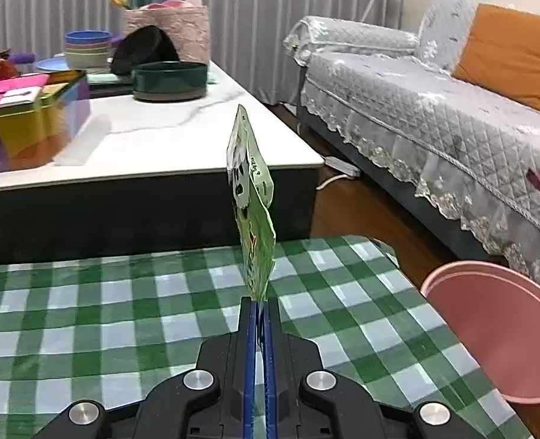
Operator: If you measured straight from the green wrapper seen at <252, 209> to the checked desk seen at <22, 335> with a ruler, what would you get?
Robot: It comes to 285 mm.
Operator: Quick one: the checked desk seen at <22, 335> nearer the lens than the green wrapper seen at <252, 209>?
Robot: nope
Operator: Which is closer to the camera if you compare the spot at pixel <524, 63> and the spot at pixel <336, 52>?
Robot: The spot at pixel <524, 63>, it seems.
